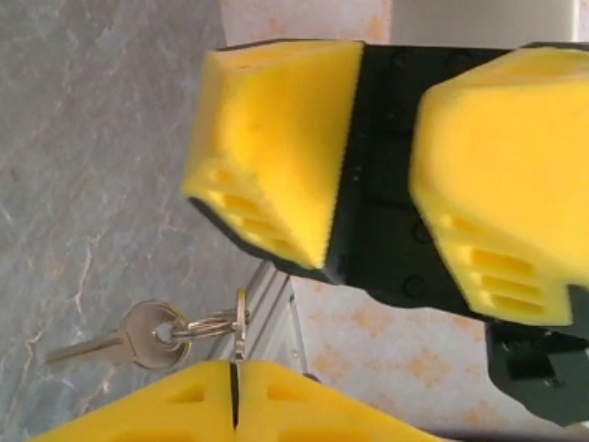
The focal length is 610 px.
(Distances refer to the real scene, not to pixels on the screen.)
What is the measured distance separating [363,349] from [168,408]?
743mm

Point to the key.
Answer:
(126, 340)

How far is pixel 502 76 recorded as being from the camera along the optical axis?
0.322 feet

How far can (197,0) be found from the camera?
0.550 metres

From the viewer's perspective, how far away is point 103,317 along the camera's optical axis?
38.6 centimetres

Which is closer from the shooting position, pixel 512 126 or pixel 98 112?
pixel 512 126

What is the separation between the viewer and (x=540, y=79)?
0.304 ft

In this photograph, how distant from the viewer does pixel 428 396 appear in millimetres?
800

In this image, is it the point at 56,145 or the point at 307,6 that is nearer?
the point at 56,145

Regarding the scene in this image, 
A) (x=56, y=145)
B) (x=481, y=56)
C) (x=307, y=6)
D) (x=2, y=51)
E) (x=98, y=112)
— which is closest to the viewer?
(x=481, y=56)

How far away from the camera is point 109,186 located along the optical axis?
0.398 metres

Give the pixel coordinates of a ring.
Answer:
[203,329]

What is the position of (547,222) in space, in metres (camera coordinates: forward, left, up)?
(0.091, -0.036, 0.000)

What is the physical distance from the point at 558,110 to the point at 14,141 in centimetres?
29.0

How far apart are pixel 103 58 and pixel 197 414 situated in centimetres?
36.3

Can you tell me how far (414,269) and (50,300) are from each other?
24.3cm

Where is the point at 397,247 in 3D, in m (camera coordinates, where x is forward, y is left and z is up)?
(0.166, -0.027, -0.007)

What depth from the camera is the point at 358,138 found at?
163 millimetres

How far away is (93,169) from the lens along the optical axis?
38.0 cm
